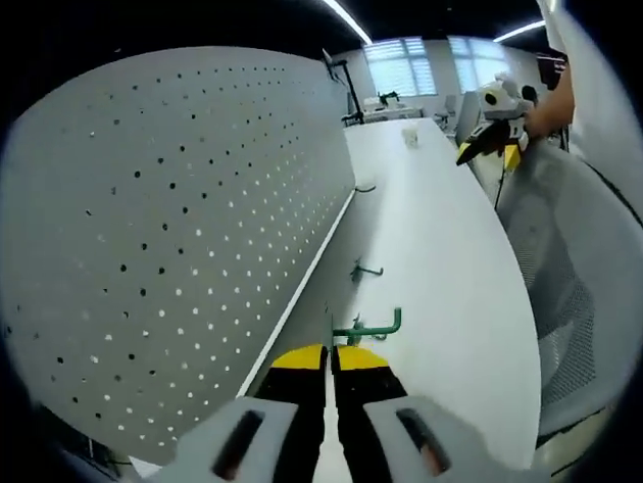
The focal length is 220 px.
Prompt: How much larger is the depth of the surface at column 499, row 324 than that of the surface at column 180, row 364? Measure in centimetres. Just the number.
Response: 3.7

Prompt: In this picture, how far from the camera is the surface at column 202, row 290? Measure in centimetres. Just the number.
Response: 18.2

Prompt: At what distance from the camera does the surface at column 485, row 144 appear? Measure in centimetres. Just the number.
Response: 26.6

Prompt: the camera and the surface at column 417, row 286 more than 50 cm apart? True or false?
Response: False.

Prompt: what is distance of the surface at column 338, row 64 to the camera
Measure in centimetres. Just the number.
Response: 164.0

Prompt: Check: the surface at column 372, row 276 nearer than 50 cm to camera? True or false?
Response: True.

